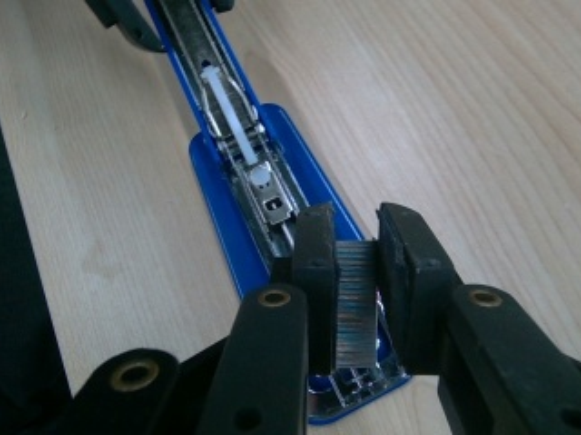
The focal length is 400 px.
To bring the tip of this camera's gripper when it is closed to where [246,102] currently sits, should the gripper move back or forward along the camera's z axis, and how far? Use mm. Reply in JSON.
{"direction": "forward", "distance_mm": 47}

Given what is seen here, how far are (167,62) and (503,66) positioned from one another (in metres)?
0.171

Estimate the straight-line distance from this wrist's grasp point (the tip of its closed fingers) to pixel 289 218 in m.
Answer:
0.039

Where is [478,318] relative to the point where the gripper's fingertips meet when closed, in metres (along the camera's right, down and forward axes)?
(0.013, 0.011, -0.047)

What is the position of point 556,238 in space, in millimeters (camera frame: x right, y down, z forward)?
(115, 9, 161)

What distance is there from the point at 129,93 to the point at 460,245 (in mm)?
176

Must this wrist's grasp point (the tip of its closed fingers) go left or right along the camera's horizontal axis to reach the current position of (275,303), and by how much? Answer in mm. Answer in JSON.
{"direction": "left", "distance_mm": 21}

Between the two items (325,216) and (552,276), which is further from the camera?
(552,276)

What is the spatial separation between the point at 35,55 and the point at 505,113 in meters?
0.243

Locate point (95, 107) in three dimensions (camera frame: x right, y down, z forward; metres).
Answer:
(-0.097, -0.055, 0.206)

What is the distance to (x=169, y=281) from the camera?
0.574ft

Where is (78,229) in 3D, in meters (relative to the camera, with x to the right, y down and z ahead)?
(-0.095, 0.005, 0.187)

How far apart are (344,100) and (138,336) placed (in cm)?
14.1

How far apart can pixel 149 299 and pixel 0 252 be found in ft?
0.423

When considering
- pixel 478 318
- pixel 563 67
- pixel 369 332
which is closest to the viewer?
pixel 478 318

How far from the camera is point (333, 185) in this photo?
179 mm

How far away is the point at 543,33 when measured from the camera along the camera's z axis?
19.1 centimetres

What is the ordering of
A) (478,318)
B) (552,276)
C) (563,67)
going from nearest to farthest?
1. (478,318)
2. (552,276)
3. (563,67)

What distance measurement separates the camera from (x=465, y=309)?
0.218 feet

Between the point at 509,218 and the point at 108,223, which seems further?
the point at 108,223

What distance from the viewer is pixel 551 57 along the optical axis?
0.611ft

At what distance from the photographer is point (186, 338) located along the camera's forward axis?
16.7 centimetres

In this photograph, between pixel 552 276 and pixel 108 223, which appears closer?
pixel 552 276

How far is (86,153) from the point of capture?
19.8 cm

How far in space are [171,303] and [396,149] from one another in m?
0.121

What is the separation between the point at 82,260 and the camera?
0.599 ft

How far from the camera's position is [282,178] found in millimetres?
152
